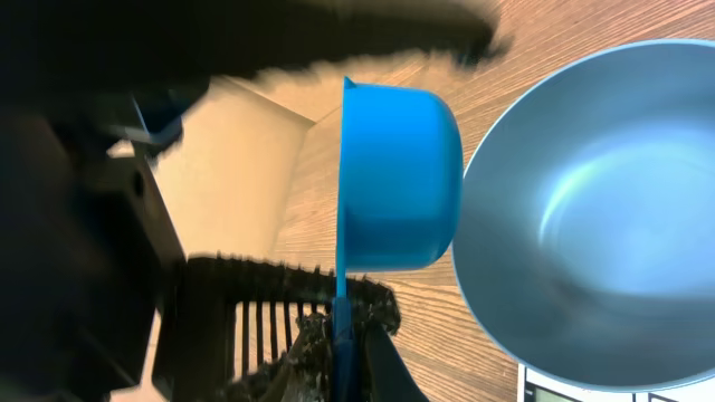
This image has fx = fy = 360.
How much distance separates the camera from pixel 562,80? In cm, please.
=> about 21.0 cm
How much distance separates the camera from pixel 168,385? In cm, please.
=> about 10.4 cm
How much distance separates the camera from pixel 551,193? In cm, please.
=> about 25.5 cm
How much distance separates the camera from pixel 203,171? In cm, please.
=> about 85.9 cm
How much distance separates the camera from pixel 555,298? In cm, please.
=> about 23.3 cm
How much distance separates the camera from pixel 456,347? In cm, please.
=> about 33.4 cm
